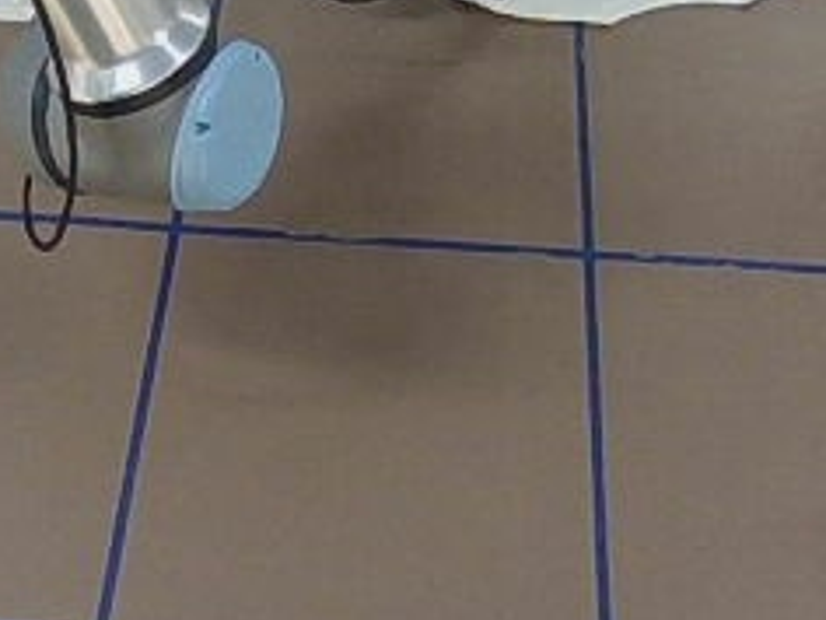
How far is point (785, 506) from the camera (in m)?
1.086
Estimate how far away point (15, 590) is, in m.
1.042
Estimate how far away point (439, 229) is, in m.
1.253
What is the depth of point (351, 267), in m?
1.226
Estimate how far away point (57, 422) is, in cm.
113.1
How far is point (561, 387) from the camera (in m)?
1.149
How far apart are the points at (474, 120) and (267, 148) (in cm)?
46.9
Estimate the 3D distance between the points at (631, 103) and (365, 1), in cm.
31.3
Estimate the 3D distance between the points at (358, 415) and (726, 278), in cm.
37.6
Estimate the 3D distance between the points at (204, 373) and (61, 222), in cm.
22.7
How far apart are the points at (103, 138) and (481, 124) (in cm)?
56.4
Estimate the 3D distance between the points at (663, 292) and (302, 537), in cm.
41.6
